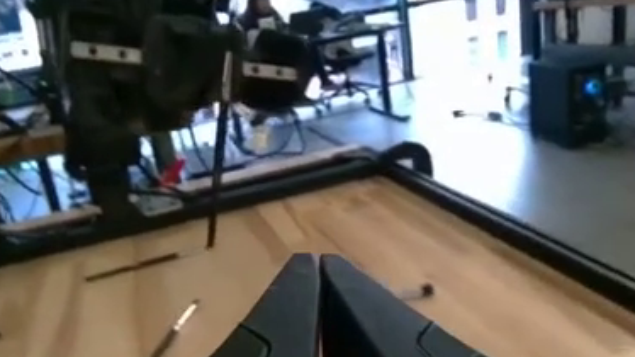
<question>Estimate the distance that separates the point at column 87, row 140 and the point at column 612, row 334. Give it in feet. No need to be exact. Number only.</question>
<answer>2</answer>
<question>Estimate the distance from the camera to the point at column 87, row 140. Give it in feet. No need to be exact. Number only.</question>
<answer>2</answer>
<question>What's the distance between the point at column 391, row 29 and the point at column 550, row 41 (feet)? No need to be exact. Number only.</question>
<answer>4</answer>
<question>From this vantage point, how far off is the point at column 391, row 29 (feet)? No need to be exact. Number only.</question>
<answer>16</answer>
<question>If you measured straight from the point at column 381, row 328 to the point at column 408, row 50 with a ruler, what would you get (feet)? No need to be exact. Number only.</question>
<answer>16</answer>
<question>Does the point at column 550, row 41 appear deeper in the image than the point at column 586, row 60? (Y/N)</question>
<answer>Y</answer>
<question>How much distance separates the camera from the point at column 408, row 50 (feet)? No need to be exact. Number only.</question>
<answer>16</answer>
